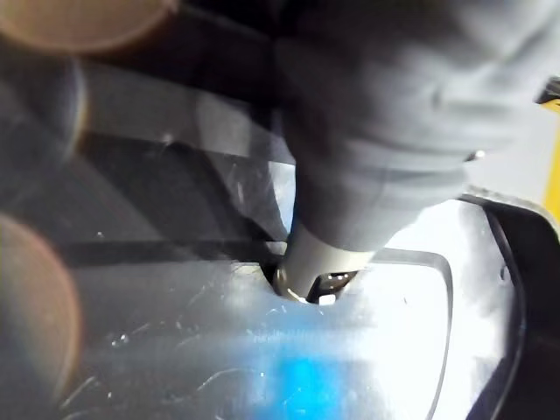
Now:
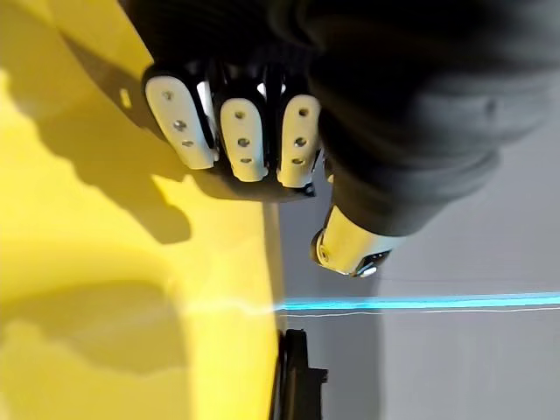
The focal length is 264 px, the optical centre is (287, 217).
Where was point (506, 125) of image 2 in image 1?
moved
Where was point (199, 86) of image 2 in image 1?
moved
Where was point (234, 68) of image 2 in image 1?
moved
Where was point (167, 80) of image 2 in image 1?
moved
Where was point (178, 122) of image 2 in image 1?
moved
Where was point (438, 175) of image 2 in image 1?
moved
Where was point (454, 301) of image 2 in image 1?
out of view
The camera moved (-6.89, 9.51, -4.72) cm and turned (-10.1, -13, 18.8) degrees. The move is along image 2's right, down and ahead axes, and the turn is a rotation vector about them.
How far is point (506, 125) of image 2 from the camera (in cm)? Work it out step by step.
Match in image 1: it moved, so can't triangulate
Depth ~ 5.7 cm
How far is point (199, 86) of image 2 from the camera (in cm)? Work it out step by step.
Match in image 1: it moved, so can't triangulate
Depth ~ 7.6 cm
